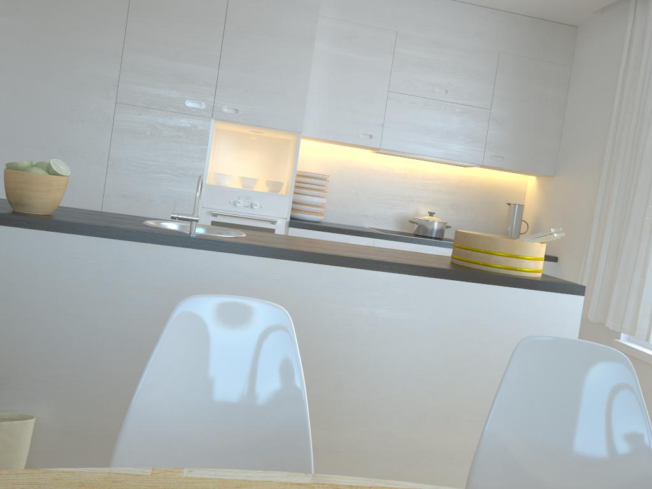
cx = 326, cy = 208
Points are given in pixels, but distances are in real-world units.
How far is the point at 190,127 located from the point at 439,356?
230 cm

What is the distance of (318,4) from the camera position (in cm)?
375

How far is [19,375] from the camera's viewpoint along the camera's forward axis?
1857 millimetres

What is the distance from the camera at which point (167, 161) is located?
3.64 metres

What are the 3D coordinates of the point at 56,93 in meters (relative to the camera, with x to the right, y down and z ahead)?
(-1.67, -0.72, 3.51)

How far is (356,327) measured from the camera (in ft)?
6.71

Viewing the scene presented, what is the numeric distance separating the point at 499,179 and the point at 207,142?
2.43 m

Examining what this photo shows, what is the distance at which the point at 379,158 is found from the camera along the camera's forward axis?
449 centimetres

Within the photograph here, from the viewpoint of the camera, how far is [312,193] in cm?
413

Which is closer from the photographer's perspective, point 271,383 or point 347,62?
point 271,383

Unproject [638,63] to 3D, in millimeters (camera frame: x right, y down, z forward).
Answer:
(1938, -899, 3497)

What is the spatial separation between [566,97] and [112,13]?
3.29 m

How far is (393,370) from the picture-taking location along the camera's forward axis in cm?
208

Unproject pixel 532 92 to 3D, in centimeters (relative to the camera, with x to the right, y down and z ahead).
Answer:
(156, -88, 426)

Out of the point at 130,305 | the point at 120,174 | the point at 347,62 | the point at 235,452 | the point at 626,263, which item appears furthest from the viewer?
the point at 347,62

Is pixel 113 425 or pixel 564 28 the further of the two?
pixel 564 28

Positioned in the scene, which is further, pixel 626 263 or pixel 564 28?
pixel 564 28

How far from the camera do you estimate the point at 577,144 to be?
4097 mm

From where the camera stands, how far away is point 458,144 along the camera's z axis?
13.7 feet

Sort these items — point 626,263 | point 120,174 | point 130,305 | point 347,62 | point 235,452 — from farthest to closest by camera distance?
point 347,62
point 120,174
point 626,263
point 130,305
point 235,452

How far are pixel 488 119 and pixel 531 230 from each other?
1.01m

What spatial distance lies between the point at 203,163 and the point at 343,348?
2.02 meters

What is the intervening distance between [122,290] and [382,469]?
3.76 feet
